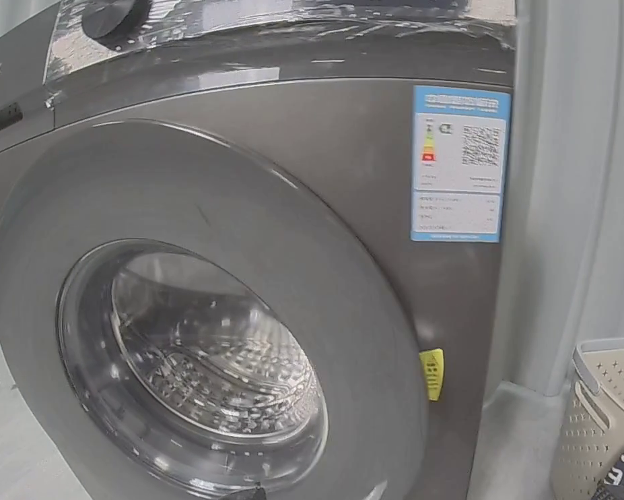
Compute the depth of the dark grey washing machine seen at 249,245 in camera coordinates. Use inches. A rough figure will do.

Around 10 in.

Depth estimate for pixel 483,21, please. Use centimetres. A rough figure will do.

It's roughly 19 cm from the lens.

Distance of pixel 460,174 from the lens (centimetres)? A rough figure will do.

Maybe 23 cm.

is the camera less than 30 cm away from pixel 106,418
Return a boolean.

false

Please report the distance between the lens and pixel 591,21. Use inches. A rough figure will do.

Maybe 22 in.

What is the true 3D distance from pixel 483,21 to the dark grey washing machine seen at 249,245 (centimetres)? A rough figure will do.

That's roughly 21 cm.

